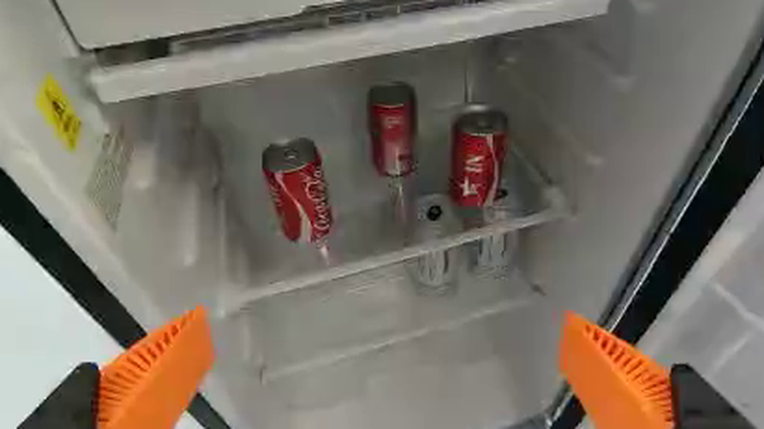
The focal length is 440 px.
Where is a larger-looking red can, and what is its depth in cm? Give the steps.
Pixel: (393, 99)
Endpoints: (392, 82), (392, 177)
Span in pixels = 177 - 82 = 95 px
Physical span: about 11.1 cm
Distance = focal length * physical span / span in pixels = 440 * 11.1 / 95 = 51.4 cm
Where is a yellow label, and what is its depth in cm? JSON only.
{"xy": [52, 104], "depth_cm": 22.4}
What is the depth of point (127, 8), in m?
0.236
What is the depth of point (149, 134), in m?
0.346
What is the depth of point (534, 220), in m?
0.499
